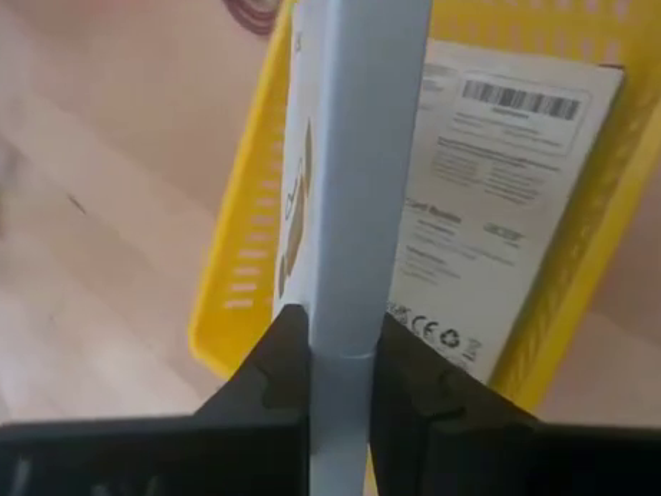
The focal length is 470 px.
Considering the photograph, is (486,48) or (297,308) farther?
(486,48)

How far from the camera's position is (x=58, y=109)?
316 mm

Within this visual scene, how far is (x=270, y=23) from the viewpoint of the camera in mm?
227

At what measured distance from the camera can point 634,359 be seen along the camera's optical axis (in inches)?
6.26

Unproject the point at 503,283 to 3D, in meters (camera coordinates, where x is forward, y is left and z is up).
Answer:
(0.167, -0.060, -0.012)

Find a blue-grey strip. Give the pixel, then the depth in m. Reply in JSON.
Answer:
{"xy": [362, 162], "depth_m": 0.075}

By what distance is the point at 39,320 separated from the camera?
331 millimetres

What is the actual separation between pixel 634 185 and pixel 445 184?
0.07 m

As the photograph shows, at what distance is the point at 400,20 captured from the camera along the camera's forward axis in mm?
67

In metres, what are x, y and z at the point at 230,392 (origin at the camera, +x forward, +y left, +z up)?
(0.062, 0.013, -0.019)

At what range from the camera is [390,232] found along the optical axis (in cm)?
7.9

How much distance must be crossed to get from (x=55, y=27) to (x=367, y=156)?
0.34 m

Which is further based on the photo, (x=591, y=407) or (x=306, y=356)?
(x=591, y=407)

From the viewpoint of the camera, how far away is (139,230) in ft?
0.90

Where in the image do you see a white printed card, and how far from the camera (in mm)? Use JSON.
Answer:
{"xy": [498, 192], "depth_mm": 168}

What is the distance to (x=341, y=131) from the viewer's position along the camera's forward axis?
7.3 cm

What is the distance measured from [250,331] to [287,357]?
0.379 feet

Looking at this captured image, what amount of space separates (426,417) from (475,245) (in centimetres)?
11.7
